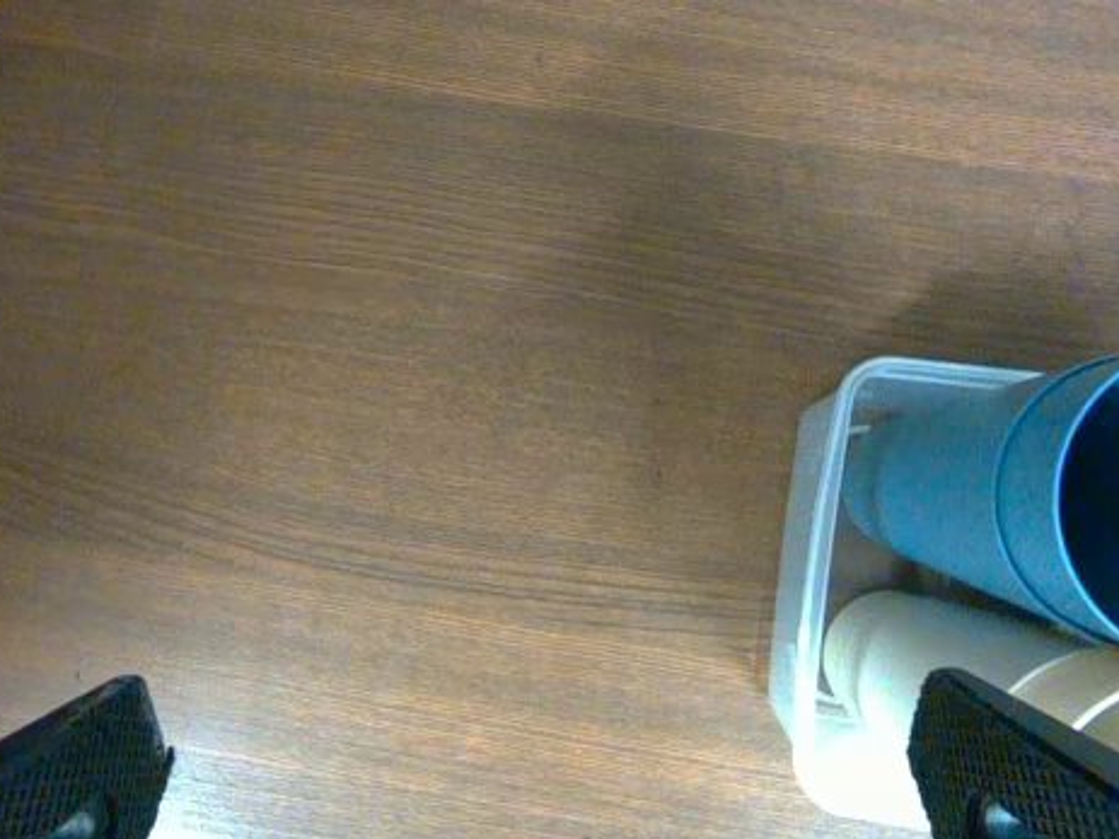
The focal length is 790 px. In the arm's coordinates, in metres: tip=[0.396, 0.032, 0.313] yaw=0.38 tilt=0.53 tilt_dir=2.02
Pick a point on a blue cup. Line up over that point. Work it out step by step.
Blue cup: at (1100, 487)
Where the gripper would land: (569, 547)
Error right in the picture: about 0.206 m
Error up in the picture: about 0.032 m
Picture right, in the arm's axes = (cos(yaw), sin(yaw)) = (cos(0.38), sin(0.38)) = (0.929, 0.371)
Picture up, in the arm's axes = (-sin(yaw), cos(yaw)) = (-0.371, 0.929)
Move = error right * picture right + error up * picture up = 0.206 * (0.929, 0.371) + 0.032 * (-0.371, 0.929) = (0.180, 0.106) m
New position = tip + move = (0.396, 0.032) + (0.180, 0.106) = (0.576, 0.138) m
Length of the move = sqrt(0.180^2 + 0.106^2) = 0.209 m
Lined up to begin with (within 0.02 m)? 0.209 >= 0.02, so no
